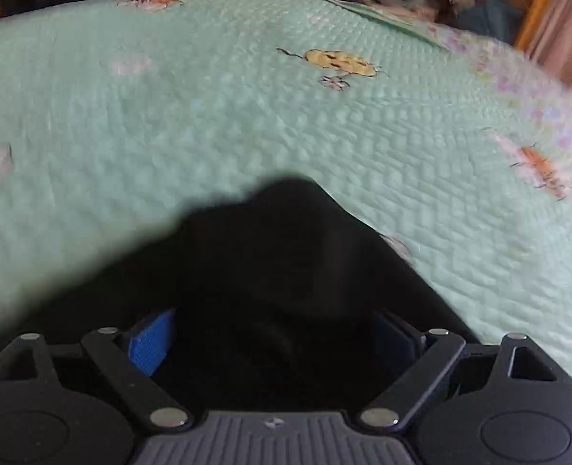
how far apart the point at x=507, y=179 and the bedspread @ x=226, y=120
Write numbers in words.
thirty-six centimetres
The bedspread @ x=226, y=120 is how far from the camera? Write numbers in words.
thirty-five centimetres
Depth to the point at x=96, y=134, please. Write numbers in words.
thirty centimetres
